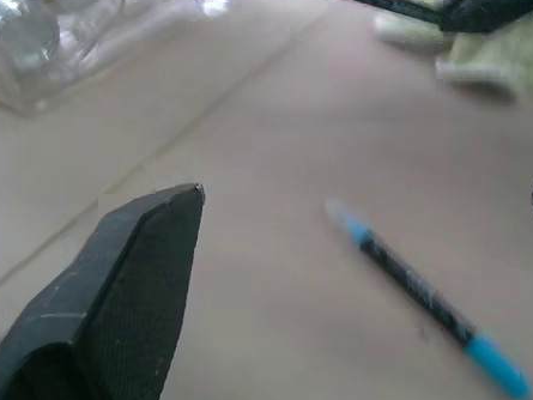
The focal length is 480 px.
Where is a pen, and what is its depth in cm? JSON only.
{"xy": [478, 347], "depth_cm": 22.1}
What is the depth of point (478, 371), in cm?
21.6
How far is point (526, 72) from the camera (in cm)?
37.7
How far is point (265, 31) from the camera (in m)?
0.43
